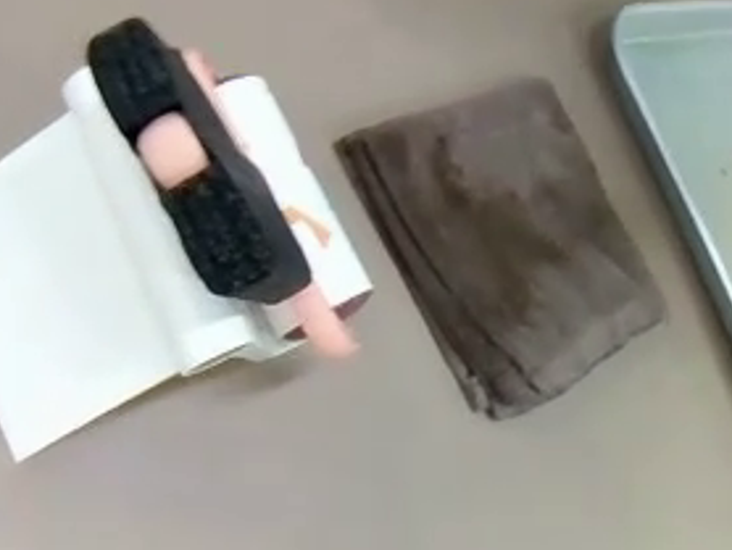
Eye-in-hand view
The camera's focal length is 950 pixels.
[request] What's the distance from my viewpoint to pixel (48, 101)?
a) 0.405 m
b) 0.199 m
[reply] a
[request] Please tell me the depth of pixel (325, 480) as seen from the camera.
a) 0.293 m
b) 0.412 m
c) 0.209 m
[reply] b
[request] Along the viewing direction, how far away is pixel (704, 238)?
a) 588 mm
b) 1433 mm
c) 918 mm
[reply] a
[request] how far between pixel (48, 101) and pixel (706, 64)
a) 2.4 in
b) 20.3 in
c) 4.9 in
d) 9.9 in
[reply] b
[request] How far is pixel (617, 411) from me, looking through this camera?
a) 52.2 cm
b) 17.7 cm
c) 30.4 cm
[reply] a
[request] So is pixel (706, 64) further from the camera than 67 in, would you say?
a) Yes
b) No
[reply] b
